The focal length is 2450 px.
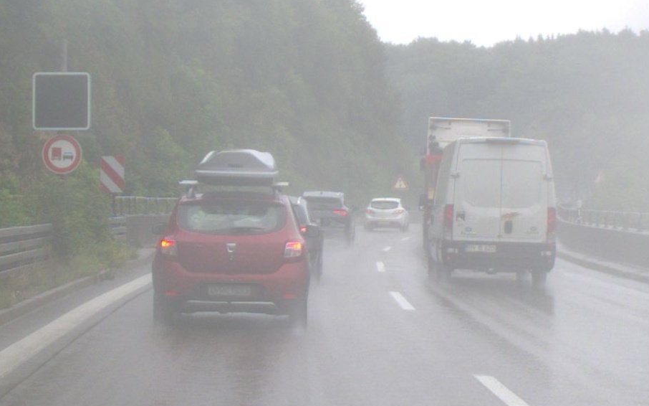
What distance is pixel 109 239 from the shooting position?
46.7 meters

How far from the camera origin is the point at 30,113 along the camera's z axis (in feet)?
152

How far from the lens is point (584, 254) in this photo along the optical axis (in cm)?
4826

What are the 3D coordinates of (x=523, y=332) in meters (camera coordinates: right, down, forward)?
(3.93, 2.53, 48.37)

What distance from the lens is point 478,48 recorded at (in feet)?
158

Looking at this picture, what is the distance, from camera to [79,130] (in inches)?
1840

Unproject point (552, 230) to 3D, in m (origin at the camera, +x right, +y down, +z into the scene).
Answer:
(3.86, 0.47, 41.62)

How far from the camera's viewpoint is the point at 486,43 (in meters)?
48.4

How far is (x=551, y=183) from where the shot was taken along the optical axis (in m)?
41.6

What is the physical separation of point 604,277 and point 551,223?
697 cm

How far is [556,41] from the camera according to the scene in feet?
159

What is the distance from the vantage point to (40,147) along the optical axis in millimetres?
46639

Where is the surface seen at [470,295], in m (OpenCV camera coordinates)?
(2.88, 1.80, 48.40)

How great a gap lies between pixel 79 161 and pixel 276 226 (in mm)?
21009
